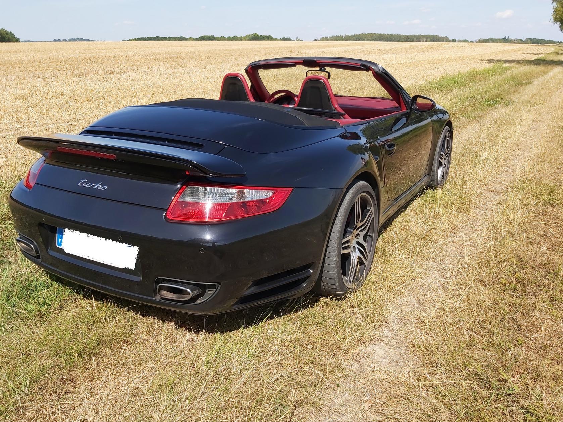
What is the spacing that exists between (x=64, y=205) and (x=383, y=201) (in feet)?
6.43

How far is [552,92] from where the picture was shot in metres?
12.9

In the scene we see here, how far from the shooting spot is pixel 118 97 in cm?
1172

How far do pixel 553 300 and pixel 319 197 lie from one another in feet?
5.05

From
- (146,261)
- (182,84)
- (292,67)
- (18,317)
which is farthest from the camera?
(182,84)

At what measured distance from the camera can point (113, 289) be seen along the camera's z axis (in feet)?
7.00

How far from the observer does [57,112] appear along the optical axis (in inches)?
385

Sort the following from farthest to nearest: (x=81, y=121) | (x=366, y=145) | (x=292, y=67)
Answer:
(x=81, y=121) → (x=292, y=67) → (x=366, y=145)

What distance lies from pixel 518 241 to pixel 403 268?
1.04 meters

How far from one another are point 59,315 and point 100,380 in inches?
24.0

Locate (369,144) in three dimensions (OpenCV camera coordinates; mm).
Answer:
(546, -412, 2900)

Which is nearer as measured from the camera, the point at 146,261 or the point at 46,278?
the point at 146,261

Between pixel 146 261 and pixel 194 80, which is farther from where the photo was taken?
pixel 194 80

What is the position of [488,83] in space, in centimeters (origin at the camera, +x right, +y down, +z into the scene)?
(616, -380, 1394)

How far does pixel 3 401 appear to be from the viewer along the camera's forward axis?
1.86 m

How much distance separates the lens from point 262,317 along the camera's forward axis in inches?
100

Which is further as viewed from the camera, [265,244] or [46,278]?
[46,278]

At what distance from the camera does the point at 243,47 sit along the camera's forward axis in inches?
1845

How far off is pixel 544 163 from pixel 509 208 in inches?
74.8

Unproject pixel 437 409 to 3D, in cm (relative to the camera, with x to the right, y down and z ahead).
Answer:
(63, 80, 192)

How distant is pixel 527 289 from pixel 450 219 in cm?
117

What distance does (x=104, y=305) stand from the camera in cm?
253

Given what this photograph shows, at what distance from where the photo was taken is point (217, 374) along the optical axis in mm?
2072
